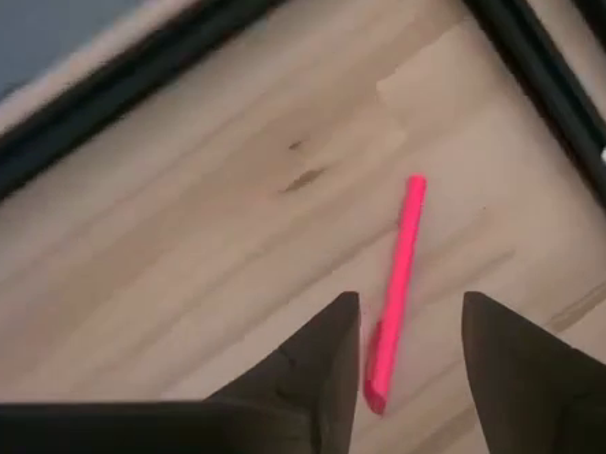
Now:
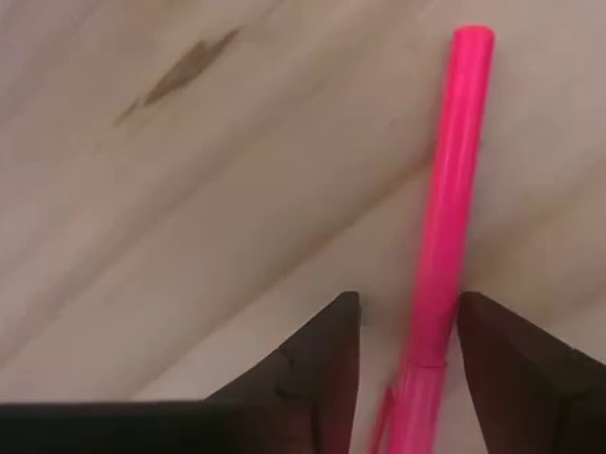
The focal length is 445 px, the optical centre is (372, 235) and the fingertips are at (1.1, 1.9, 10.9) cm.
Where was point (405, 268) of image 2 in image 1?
[383, 273]
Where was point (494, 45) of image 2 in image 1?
[426, 184]
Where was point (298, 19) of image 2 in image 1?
[351, 166]
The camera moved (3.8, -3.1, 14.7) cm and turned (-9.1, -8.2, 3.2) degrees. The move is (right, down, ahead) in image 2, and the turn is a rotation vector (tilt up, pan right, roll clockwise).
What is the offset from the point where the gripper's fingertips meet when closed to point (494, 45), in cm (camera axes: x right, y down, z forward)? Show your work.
In image 1: (426, 184)
Lens distortion: small
Without the rotation = (426, 184) rotated by (9.1, 8.2, -3.2) degrees = (490, 103)
Shift in y = 103 - 45 = 58 px
Pixels from centre = 103 - 235 = -132 px
Depth = (focal length * move down - pixels from centre * move ahead) / shift = (445 * (-3.1) - (-132) * 14.7) / 58 = (-1379.5 - (-1940.4)) / 58 = 560.9 / 58 = 9.7 cm
Right of the camera = (x - centre x) * depth / focal length = (494 - 372) * 9.7 / 445 = 2.7 cm
Down from the camera = (y - centre y) * depth / focal length = (45 - 235) * 9.7 / 445 = -4.1 cm
From the fingertips = (right, down, depth) - fingertips = (2.7, -4.1, 9.7) - (1.1, 1.9, 10.9) = (1.6, -6.0, -1.2) cm
Between the fingers? no
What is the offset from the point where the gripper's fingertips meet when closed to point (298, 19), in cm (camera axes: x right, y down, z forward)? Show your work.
In image 1: (351, 166)
Lens distortion: small
Without the rotation = (351, 166) rotated by (9.1, 8.2, -3.2) degrees = (409, 90)
Shift in x = 409 - 298 = 111 px
Pixels from centre = 409 - 372 = 37 px
Depth = (focal length * move right - pixels from centre * move ahead) / shift = (445 * 3.8 - 37 * 14.7) / 111 = (1691 - 543.9) / 111 = 1147.1 / 111 = 10.3 cm
Right of the camera = (x - centre x) * depth / focal length = (298 - 372) * 10.3 / 445 = -1.7 cm
Down from the camera = (y - centre y) * depth / focal length = (19 - 235) * 10.3 / 445 = -5.0 cm
From the fingertips = (right, down, depth) - fingertips = (-1.7, -5.0, 10.3) - (1.1, 1.9, 10.9) = (-2.8, -6.9, -0.6) cm
Between the fingers? no
